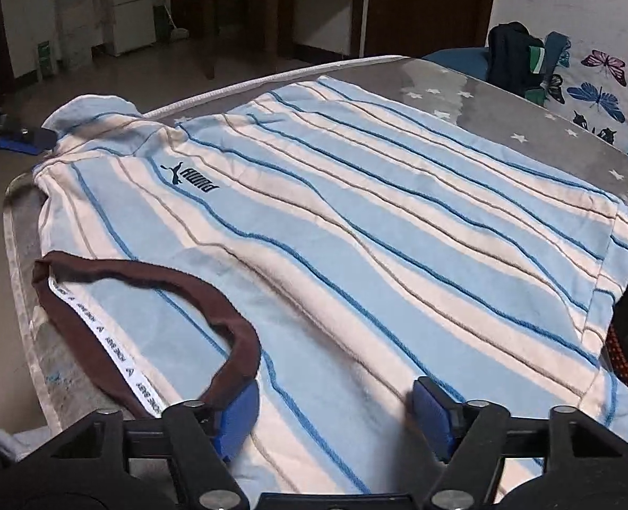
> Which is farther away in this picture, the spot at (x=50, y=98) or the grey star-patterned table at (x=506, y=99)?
the spot at (x=50, y=98)
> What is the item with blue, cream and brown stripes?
A striped shirt
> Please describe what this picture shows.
A robotic or hand-held gripper with blue-tipped fingers is positioned over a striped Puma shirt with a dark brown collar, spread out on a grey surface patterned with stars.
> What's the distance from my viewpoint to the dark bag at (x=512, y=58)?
approx. 117.2 centimetres
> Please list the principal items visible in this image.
Striped shirt, star-patterned table covering, gripper, dark bag, butterfly-patterned fabric
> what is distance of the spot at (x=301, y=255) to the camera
approx. 24.2 centimetres
